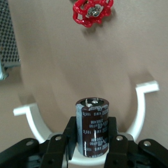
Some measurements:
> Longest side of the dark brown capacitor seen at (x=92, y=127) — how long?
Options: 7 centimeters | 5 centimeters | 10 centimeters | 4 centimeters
5 centimeters
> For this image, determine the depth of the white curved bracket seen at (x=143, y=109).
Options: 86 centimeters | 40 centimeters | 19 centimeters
19 centimeters
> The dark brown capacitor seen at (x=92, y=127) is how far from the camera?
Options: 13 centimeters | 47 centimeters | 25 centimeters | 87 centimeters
13 centimeters
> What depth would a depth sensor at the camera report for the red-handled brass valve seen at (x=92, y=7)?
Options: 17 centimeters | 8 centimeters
17 centimeters
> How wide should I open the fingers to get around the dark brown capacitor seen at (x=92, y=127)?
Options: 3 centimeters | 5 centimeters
3 centimeters
